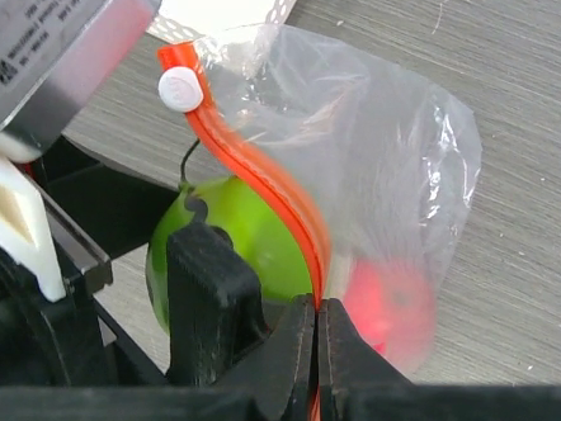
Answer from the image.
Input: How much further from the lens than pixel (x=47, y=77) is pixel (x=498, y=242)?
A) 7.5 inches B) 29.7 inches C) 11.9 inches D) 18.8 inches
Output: C
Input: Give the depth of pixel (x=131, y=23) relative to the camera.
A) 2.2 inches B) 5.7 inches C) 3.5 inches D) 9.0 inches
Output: C
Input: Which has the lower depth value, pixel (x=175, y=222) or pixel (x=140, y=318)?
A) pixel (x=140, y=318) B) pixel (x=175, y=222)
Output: B
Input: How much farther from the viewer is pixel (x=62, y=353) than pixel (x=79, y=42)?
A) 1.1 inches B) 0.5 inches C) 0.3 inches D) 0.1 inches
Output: A
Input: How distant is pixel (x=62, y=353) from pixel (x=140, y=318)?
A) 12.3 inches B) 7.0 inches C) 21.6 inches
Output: A
